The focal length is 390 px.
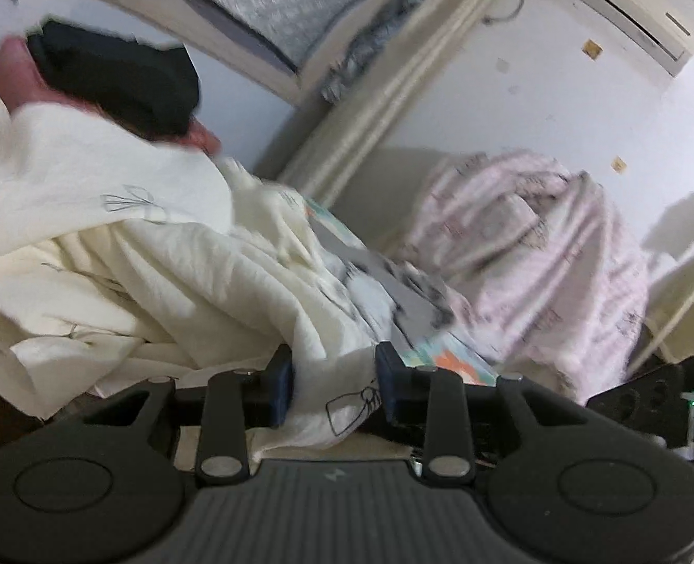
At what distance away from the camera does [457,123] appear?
1425mm

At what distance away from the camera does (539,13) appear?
1.252 meters

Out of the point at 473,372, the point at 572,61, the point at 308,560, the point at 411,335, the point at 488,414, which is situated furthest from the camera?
the point at 572,61

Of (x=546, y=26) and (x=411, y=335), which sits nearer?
(x=411, y=335)

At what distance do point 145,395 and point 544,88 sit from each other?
1705 mm

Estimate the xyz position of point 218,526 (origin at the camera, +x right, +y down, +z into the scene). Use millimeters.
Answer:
(-19, 37, 48)

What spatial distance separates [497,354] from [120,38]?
109.5 centimetres

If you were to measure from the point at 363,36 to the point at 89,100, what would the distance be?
3.429 ft

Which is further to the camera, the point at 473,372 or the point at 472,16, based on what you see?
the point at 472,16

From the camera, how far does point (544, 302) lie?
38.08 inches

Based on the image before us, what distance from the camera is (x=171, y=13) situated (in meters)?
0.605

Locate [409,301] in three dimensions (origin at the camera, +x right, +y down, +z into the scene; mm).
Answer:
(119, 38, 735)

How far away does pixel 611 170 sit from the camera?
4.150 ft

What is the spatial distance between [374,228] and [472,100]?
2.203ft

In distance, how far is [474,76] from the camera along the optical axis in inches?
54.44

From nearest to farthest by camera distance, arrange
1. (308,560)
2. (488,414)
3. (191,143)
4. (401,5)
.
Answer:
1. (308,560)
2. (488,414)
3. (191,143)
4. (401,5)

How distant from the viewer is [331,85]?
119.2cm

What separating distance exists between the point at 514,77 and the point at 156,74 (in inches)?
55.92

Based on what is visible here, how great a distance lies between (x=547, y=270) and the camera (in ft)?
3.185

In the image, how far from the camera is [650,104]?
1157 mm

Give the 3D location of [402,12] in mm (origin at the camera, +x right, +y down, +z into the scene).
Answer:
(195, -896, 1069)

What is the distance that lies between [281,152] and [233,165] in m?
0.787

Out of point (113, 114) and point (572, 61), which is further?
point (572, 61)
